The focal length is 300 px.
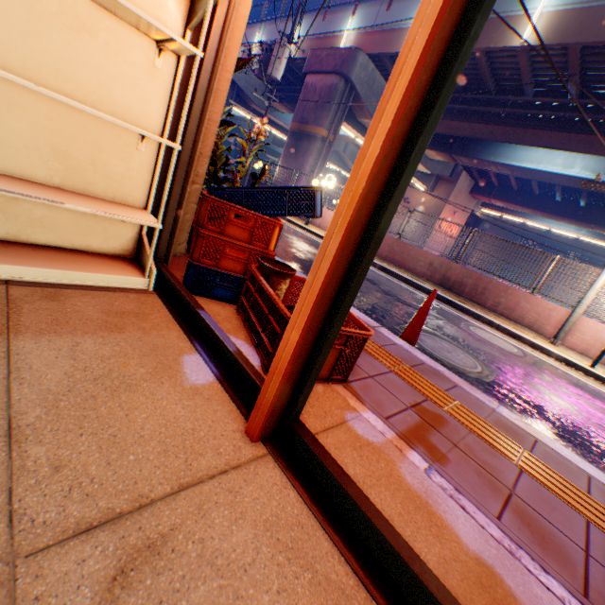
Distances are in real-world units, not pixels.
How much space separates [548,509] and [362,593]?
4.53 feet

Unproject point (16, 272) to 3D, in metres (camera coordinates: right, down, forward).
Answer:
(-1.61, -0.17, 1.70)

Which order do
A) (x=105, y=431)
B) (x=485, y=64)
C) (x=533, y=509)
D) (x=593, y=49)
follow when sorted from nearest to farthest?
(x=105, y=431) < (x=533, y=509) < (x=593, y=49) < (x=485, y=64)

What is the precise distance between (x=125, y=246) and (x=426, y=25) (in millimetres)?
2313

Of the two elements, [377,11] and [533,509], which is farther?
[377,11]

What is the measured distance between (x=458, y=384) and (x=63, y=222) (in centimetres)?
345

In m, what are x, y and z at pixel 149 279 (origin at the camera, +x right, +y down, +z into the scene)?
(-1.11, -0.17, 2.20)

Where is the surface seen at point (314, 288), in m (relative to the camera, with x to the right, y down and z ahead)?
(0.04, -0.05, 1.09)

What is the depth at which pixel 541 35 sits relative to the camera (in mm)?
11273

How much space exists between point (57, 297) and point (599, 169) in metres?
24.0

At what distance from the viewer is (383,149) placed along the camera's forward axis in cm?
95

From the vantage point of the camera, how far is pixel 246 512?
102 cm

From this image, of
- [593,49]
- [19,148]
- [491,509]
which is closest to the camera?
[491,509]

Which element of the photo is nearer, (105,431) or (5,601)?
(5,601)

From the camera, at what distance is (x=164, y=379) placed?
145 centimetres

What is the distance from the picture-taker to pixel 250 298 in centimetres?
228

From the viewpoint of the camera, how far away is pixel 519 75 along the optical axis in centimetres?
1365

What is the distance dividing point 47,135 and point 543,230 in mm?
57584

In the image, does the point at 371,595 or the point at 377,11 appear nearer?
the point at 371,595

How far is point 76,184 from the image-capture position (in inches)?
78.2

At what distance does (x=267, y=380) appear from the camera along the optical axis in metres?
1.25

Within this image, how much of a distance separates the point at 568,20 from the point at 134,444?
1748 cm

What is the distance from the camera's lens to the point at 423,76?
90 cm
